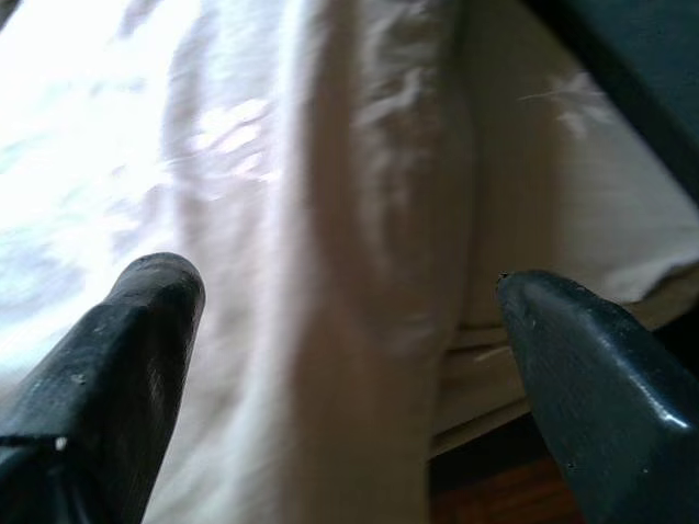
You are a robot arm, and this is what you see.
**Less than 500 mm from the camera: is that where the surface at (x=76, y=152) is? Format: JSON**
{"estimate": true}

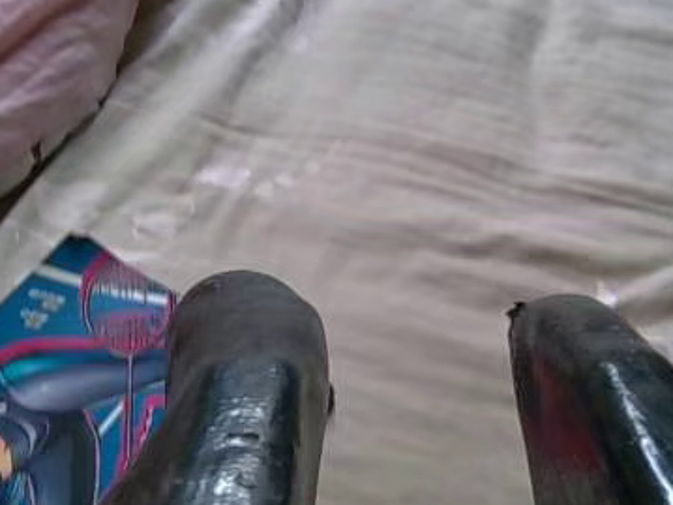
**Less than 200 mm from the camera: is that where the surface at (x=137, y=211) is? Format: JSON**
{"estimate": false}

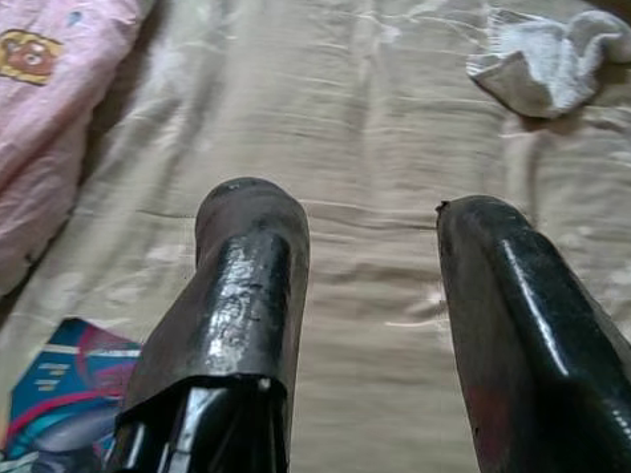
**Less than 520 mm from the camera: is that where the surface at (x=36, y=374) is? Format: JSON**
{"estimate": true}

